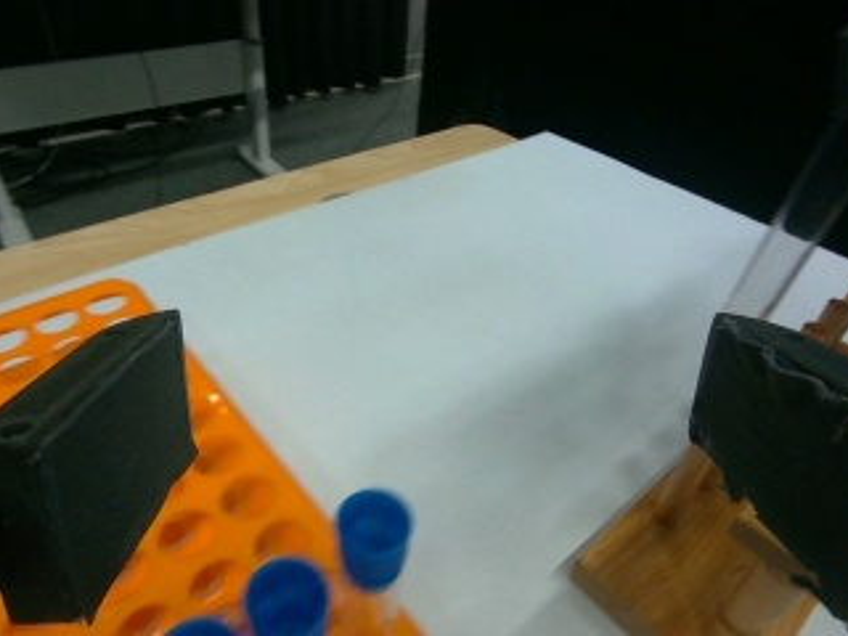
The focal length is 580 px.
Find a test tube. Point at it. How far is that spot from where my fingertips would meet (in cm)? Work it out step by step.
Where the fingertips would meet: pixel (436, 357), depth ≈ 11.4 cm
Test tube: pixel (372, 518), depth ≈ 12.1 cm
Ahead = object depth − fingertip depth = 12.1 − 11.4 = 0.7 cm
Right of the fingertips ≈ -1.3 cm
Down from the fingertips ≈ 3.4 cm
Straight-line distance = √(ahead² + right² + down²) = √(0.7² + (-1.3)² + 3.4²) = 3.7 cm
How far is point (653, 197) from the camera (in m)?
0.507
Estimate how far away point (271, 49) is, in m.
2.196
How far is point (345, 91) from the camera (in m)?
2.537
